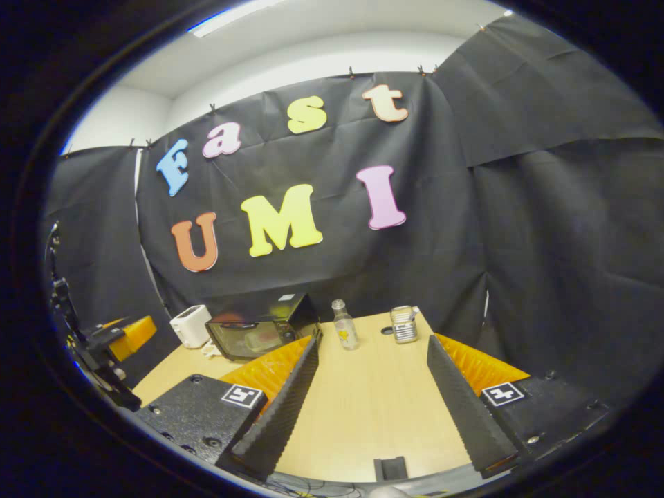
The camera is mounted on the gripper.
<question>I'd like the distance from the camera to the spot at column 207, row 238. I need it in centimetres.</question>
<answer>104.3</answer>
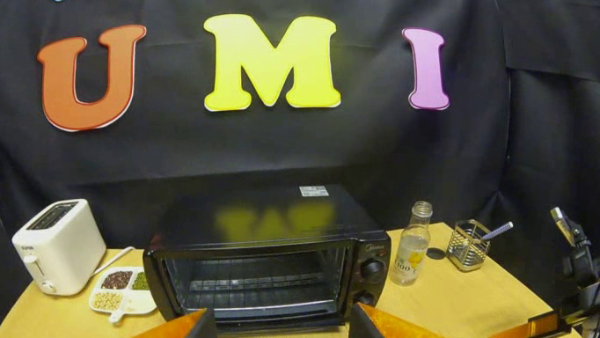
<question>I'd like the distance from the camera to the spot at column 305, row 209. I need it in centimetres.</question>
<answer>41.5</answer>
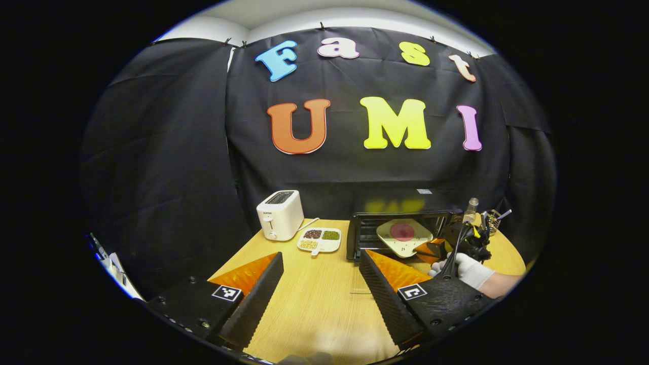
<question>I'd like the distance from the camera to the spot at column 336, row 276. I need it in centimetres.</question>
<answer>38.0</answer>
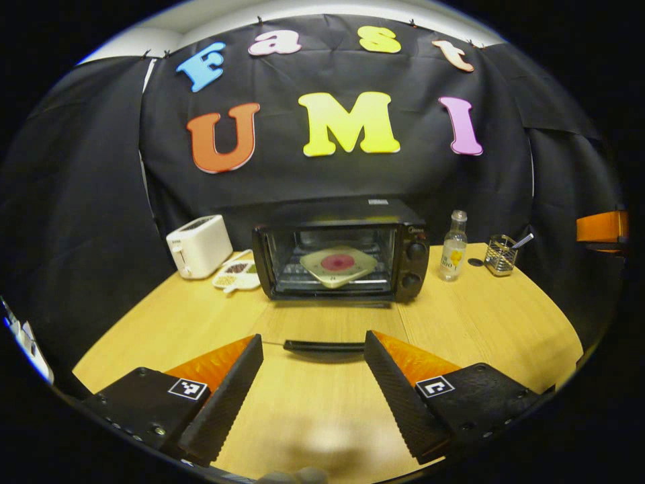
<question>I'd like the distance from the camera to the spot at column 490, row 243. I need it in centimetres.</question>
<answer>46.3</answer>
